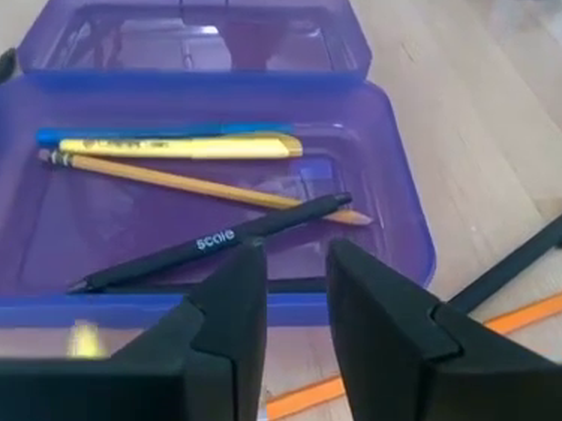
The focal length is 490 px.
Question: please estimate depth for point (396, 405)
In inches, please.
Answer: 2.9 in

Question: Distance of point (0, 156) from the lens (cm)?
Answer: 26.1 cm

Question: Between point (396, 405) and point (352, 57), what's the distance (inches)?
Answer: 12.0 in

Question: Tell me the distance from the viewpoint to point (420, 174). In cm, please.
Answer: 28.3 cm

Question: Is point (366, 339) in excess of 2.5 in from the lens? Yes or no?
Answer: Yes

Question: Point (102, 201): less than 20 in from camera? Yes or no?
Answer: Yes

